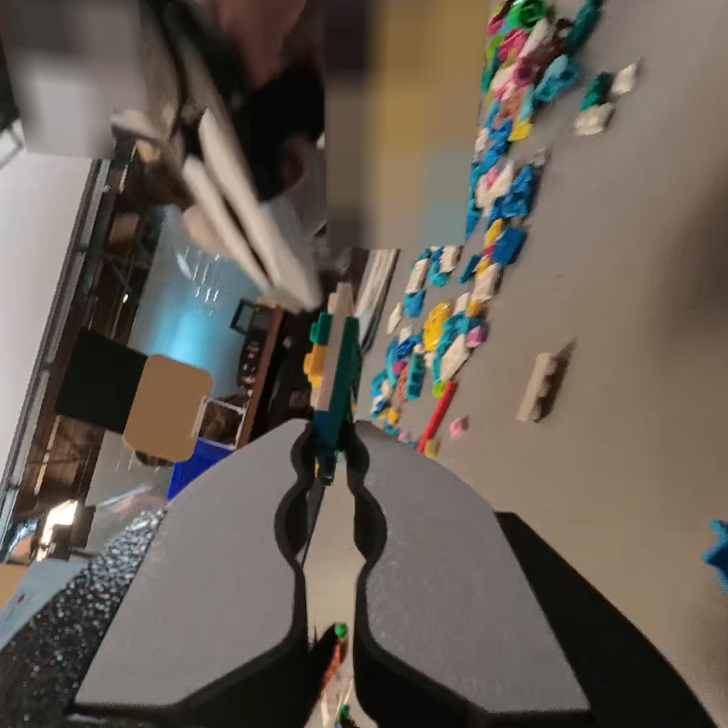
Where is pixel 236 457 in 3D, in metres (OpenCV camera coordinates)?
(-0.027, 0.021, 0.106)

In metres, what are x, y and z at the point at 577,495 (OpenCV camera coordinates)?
(0.061, 0.040, 0.150)

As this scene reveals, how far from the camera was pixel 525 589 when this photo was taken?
0.076m

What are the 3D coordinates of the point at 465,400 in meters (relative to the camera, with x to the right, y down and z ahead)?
(0.048, 0.021, 0.256)

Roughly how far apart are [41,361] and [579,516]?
4.251 meters

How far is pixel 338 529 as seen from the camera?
42.9 cm

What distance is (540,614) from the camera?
0.072 meters

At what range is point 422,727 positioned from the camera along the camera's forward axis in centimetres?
6.2

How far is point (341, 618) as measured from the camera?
0.328 metres

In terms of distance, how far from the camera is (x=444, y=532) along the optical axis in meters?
0.088

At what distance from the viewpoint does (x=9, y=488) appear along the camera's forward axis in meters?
3.499

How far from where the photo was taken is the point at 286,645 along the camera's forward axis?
6.3 centimetres

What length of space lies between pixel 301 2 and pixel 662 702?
0.866 ft

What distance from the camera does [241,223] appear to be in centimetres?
26.9
